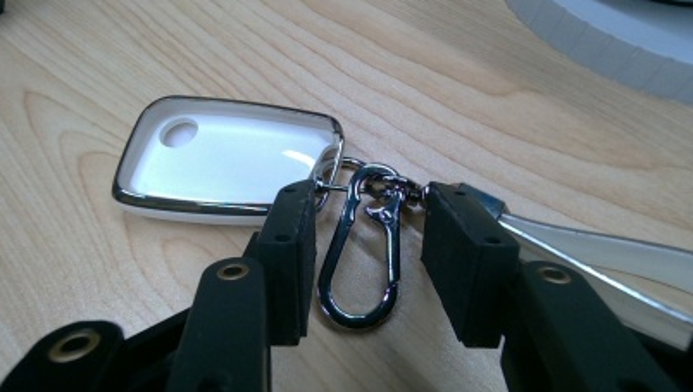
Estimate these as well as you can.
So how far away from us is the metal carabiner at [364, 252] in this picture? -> 4.3 in
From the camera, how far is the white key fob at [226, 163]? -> 4.6 in
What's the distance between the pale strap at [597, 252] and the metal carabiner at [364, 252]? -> 2.6 in
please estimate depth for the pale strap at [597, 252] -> 4.2 in
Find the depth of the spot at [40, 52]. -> 6.3 in
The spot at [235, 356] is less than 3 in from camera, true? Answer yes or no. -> yes
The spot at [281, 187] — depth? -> 3.9 in
